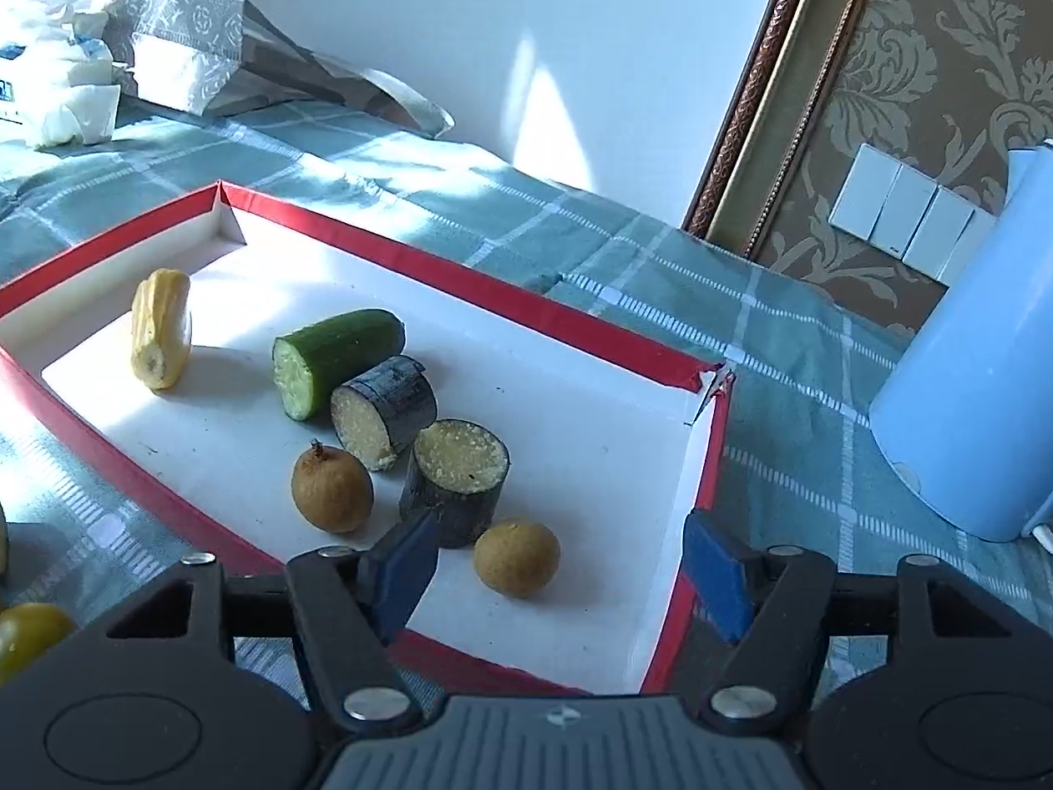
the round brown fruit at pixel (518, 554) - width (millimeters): 29
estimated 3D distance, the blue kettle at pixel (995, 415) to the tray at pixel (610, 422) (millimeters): 228
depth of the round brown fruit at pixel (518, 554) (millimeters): 200
